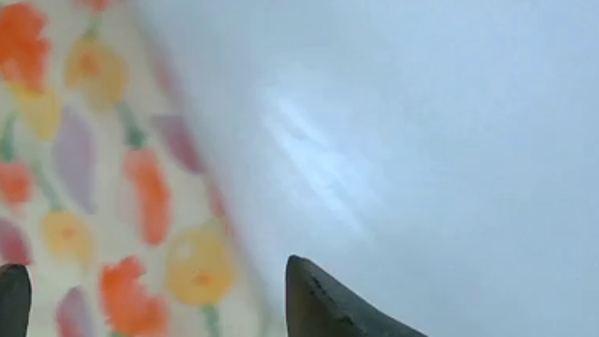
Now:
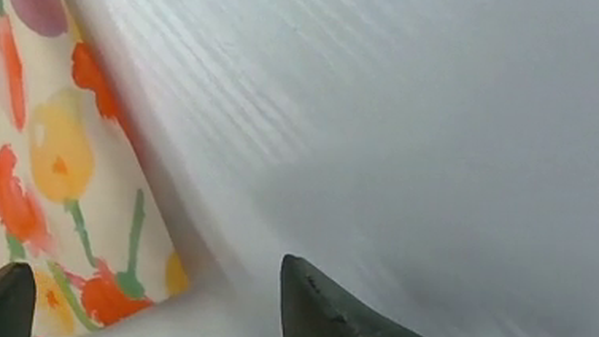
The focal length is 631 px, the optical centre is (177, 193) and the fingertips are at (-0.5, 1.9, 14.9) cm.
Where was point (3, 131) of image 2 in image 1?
[126, 244]
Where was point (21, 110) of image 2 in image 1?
[160, 230]
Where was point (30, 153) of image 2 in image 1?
[167, 266]
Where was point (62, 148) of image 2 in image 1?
[208, 264]
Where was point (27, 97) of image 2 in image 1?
[173, 221]
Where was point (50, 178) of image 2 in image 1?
[187, 287]
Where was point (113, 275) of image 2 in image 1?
out of view
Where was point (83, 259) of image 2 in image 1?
out of view
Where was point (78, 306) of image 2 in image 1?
out of view
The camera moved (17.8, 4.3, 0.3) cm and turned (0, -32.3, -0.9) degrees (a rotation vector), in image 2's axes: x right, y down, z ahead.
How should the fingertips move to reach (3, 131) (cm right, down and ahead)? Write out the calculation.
In image 1: (126, 244)
Lens distortion: small
Corrected for the turn = (126, 244) rotated by (0, 32.3, 0.9) degrees = (507, 253)
Shift in x = 507 - 3 = 504 px
Pixels from centre = 507 - 177 = 330 px
Depth = (focal length * move right - pixels from centre * move ahead) / shift = (631 * 17.8 - 330 * 0.3) / 504 = (11231.8 - 99) / 504 = 11132.8 / 504 = 22.1 cm
Right of the camera = (x - centre x) * depth / focal length = (3 - 177) * 22.1 / 631 = -6.1 cm
Down from the camera = (y - centre y) * depth / focal length = (131 - 193) * 22.1 / 631 = -2.2 cm
Offset = (right, down, depth) - fingertips = (-6.1, -2.2, 22.1) - (-0.5, 1.9, 14.9) = (-5.6, -4.1, 7.2) cm
Between the fingers? no
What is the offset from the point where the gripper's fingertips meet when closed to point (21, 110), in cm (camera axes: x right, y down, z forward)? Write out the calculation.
In image 1: (160, 230)
Lens distortion: small
Corrected for the turn = (160, 230) rotated by (0, 32.3, 0.9) degrees = (552, 239)
Shift in x = 552 - 21 = 531 px
Pixels from centre = 552 - 177 = 375 px
Depth = (focal length * move right - pixels from centre * move ahead) / shift = (631 * 17.8 - 375 * 0.3) / 531 = (11231.8 - 112.5) / 531 = 11119.3 / 531 = 20.9 cm
Right of the camera = (x - centre x) * depth / focal length = (21 - 177) * 20.9 / 631 = -5.2 cm
Down from the camera = (y - centre y) * depth / focal length = (110 - 193) * 20.9 / 631 = -2.7 cm
Offset = (right, down, depth) - fingertips = (-5.2, -2.7, 20.9) - (-0.5, 1.9, 14.9) = (-4.7, -4.6, 6.0) cm
Between the fingers? no
